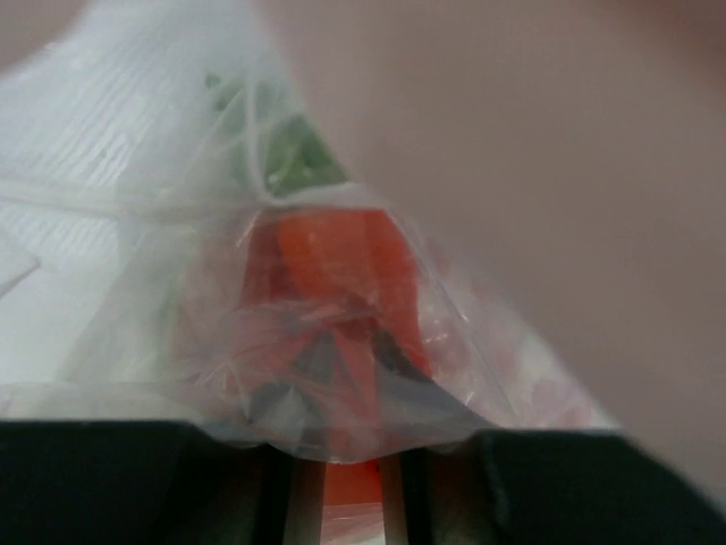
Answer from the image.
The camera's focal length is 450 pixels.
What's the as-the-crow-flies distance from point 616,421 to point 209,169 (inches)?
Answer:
8.1 in
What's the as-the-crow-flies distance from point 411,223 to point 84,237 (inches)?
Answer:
5.2 in
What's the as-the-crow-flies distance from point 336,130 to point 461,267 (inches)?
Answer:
2.9 in
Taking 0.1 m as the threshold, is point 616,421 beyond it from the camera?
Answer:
Yes.
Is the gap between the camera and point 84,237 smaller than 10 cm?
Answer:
No.
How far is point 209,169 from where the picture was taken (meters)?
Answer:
Looks like 0.173 m.
